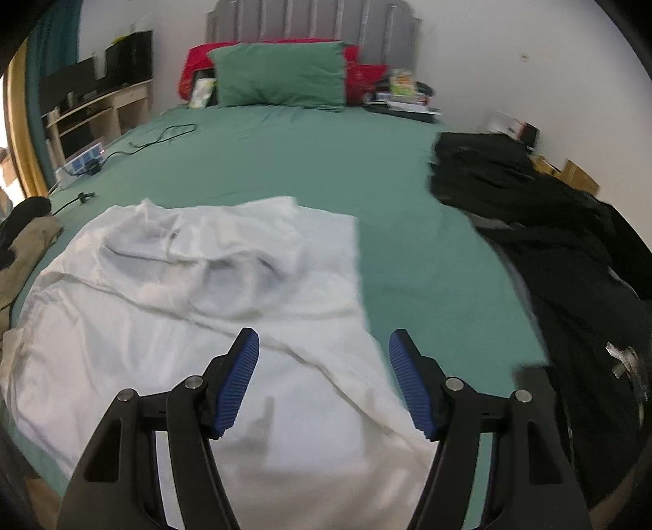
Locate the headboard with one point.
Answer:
(309,20)

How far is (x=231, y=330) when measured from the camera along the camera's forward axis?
22.0 centimetres

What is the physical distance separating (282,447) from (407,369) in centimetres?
13.2

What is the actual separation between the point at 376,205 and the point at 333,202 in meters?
0.072

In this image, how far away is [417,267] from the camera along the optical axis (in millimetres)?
304

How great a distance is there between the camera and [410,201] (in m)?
0.417

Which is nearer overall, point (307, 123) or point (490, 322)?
point (490, 322)

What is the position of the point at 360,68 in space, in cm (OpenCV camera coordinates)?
(17.9, -99.4, 93.0)

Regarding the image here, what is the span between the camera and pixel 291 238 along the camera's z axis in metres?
0.280

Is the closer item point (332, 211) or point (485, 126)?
point (332, 211)

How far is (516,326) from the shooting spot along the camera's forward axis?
0.247 metres

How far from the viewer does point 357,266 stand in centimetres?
29.4

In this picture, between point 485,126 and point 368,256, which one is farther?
point 485,126

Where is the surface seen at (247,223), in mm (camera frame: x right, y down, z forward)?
(-86, -53, 268)

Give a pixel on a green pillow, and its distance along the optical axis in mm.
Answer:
(281, 75), 840 mm

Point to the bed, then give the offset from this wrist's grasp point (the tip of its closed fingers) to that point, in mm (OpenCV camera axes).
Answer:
(326, 162), offset (3, -265, 370)

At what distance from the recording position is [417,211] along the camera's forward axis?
1.299 ft

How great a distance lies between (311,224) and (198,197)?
21.7cm

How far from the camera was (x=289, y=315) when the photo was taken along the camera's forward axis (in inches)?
9.25

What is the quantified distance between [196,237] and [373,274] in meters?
0.209
